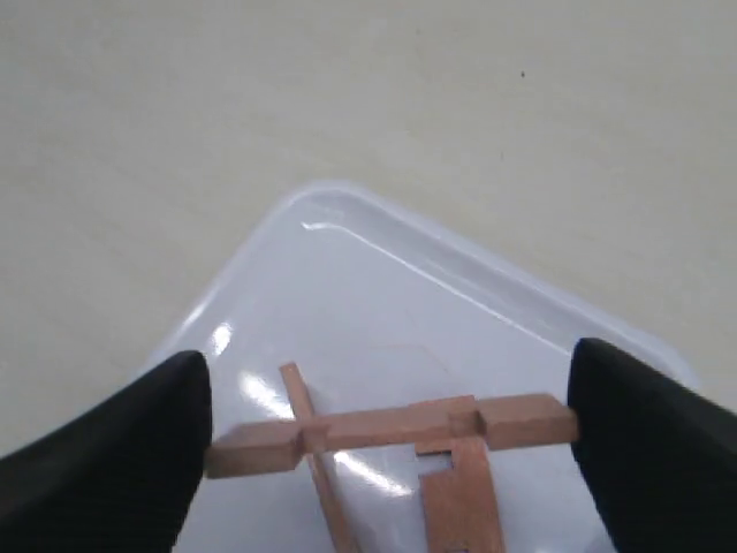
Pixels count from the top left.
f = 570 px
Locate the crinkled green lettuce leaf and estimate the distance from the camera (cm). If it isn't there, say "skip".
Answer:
skip
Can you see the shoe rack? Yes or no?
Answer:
no
Locate the tray with one point. If it isn't there, say "skip".
Answer:
(347, 230)
I'd like to know the distance between the surface at (495, 272) and the surface at (397, 76).
Answer:
about 13.2 cm
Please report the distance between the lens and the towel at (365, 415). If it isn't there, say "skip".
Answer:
skip
